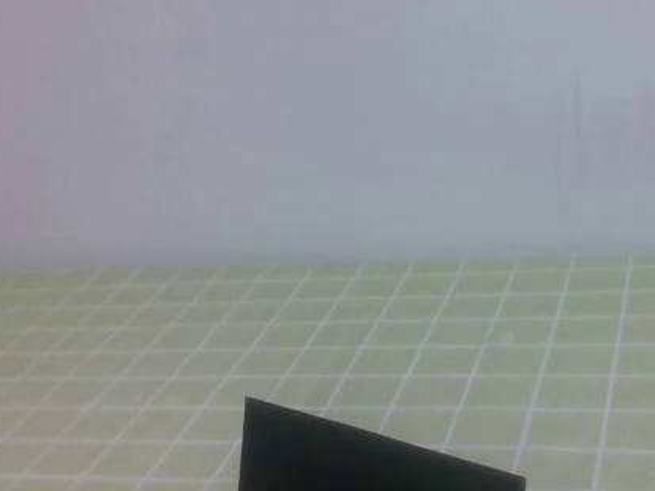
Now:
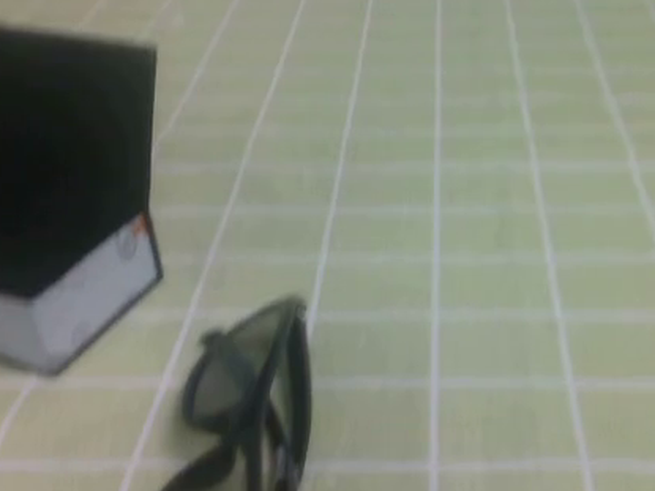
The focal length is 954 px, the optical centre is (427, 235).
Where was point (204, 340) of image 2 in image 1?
out of view
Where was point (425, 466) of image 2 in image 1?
out of view
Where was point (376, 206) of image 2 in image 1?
out of view
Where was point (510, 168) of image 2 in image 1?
out of view
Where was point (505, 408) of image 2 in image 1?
out of view
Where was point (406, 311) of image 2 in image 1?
out of view
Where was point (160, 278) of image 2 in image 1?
out of view
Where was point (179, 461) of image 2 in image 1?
out of view
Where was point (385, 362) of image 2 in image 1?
out of view
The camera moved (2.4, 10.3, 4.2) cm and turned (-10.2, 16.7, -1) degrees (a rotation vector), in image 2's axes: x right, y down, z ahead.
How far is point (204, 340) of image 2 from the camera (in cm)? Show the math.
In image 1: out of view, so can't triangulate
Depth by eye ≈ 36.5 cm
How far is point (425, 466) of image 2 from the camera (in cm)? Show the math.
In image 1: out of view, so can't triangulate
Depth by eye ≈ 31.1 cm
